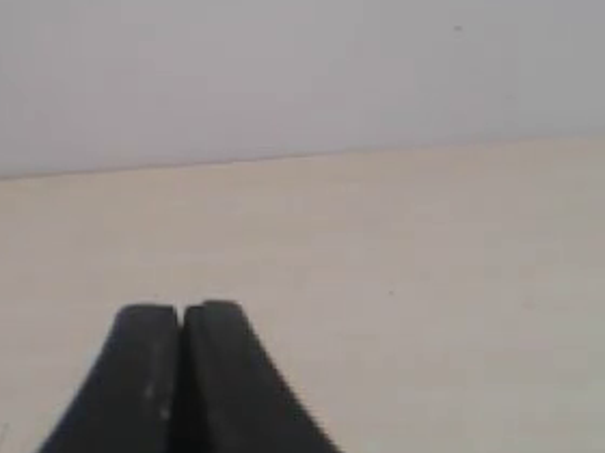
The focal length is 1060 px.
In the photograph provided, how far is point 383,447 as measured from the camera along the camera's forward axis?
45.4 cm

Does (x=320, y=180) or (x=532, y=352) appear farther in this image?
(x=320, y=180)

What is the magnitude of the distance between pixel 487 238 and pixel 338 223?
0.082 metres

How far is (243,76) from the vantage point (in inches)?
26.90

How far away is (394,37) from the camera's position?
67.3cm

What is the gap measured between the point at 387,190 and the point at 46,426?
268mm

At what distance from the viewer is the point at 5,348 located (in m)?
0.530

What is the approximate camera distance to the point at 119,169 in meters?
0.715

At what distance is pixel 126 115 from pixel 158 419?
2.028 feet

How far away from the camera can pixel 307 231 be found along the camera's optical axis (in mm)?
619

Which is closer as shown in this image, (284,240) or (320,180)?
(284,240)

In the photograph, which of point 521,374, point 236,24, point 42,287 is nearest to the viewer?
point 521,374

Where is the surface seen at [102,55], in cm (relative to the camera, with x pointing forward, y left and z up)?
(67.2, 12.8, 11.0)

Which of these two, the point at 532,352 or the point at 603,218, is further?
the point at 603,218

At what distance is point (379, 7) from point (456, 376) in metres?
0.262

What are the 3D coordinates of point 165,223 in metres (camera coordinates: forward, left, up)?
(0.639, 0.082, 0.001)

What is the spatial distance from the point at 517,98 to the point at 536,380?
0.840 ft

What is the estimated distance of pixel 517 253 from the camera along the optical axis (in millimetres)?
586

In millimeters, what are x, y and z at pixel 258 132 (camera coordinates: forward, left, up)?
(704, 29, 62)

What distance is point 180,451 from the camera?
10.3cm

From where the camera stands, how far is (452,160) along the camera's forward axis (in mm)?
691

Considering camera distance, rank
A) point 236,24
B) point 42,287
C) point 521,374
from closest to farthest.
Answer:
point 521,374 → point 42,287 → point 236,24

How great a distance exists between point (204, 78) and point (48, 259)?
16.1 cm
